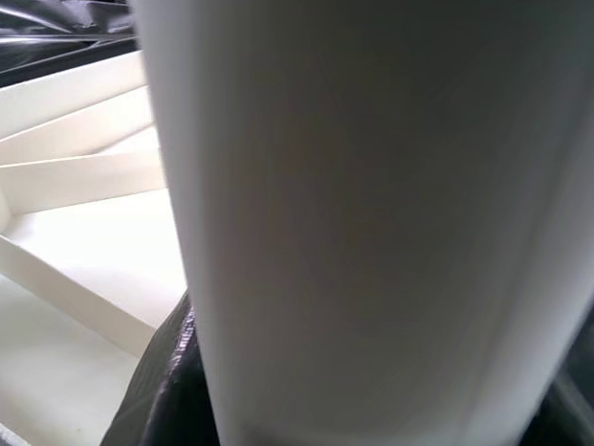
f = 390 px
> The spot at pixel [541, 103] — depth?
A: 4.4 cm B: 3.0 cm
A
> Can you tell me which is farther away, the spot at pixel [300, 33] or the spot at pixel [172, 314]?
A: the spot at pixel [300, 33] B: the spot at pixel [172, 314]
B
> Compute the depth of the spot at pixel [234, 44] in camera coordinates.
A: 7.1 cm B: 4.4 cm C: 2.8 cm
B
